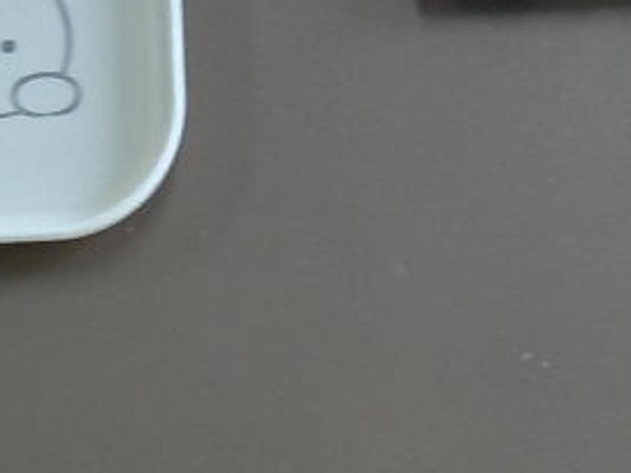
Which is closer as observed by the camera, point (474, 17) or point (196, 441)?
point (196, 441)

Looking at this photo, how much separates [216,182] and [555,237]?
90 mm

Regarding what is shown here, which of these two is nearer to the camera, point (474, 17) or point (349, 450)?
point (349, 450)

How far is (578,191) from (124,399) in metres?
0.130

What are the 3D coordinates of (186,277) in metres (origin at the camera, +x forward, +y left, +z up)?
(0.286, 0.034, -0.011)

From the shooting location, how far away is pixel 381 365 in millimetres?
280

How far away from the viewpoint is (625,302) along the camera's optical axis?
28.2 centimetres

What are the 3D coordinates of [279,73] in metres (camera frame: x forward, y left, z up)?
(0.297, 0.010, 0.044)

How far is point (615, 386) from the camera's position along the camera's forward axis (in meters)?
0.277

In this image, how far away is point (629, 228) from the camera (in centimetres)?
28.6

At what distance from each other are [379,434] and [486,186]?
0.071 metres

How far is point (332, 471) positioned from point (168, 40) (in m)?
0.123

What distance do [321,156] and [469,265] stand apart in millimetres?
49

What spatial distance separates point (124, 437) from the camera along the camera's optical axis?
277 mm

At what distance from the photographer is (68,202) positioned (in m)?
0.289

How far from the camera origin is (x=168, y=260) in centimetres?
28.7

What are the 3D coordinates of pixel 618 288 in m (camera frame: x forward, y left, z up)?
(0.282, -0.077, -0.014)

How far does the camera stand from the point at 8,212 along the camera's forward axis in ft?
0.945

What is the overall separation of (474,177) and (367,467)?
0.081 metres

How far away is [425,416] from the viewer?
0.276 metres
